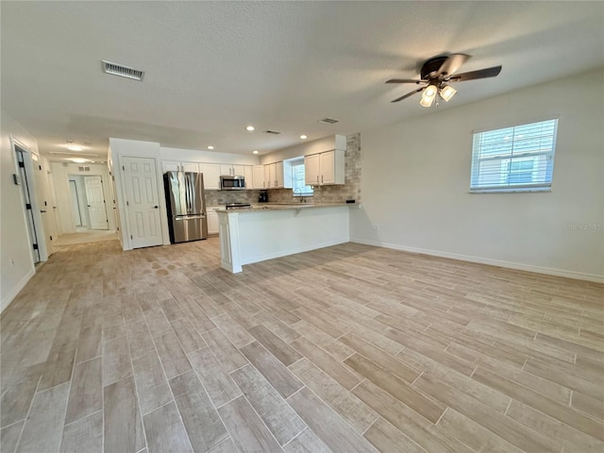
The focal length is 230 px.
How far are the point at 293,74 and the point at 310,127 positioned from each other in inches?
84.9

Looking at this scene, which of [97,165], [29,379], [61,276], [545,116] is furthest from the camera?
[97,165]

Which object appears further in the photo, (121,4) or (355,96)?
(355,96)

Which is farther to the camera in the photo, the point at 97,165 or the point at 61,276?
the point at 97,165

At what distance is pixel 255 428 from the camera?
120cm

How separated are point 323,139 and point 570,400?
5.43 metres

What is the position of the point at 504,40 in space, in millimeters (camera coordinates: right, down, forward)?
(1877, -1728, 2154)

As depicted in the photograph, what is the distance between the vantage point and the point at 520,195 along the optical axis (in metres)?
3.39

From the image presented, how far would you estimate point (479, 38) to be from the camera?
83.6 inches

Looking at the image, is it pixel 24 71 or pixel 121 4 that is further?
pixel 24 71

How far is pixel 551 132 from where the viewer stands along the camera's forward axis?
3.10 meters

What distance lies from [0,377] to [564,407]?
3538 millimetres

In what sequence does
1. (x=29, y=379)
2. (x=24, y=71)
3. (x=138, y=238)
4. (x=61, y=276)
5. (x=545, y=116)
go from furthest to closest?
(x=138, y=238) → (x=61, y=276) → (x=545, y=116) → (x=24, y=71) → (x=29, y=379)

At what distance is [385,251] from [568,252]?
2497 mm

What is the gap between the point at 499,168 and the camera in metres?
3.57

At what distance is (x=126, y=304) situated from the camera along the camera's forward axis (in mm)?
2635

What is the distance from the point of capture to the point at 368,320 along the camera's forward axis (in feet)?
7.21

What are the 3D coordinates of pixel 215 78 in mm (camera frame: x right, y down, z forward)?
(-1005, -1719, 2705)

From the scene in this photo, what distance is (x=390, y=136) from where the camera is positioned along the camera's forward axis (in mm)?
4781

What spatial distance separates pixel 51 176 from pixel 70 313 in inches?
312

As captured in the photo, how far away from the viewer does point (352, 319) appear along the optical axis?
2225 mm

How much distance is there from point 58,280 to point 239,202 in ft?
16.6

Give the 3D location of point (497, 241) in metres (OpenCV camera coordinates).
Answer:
(3.07, 0.23, 3.64)
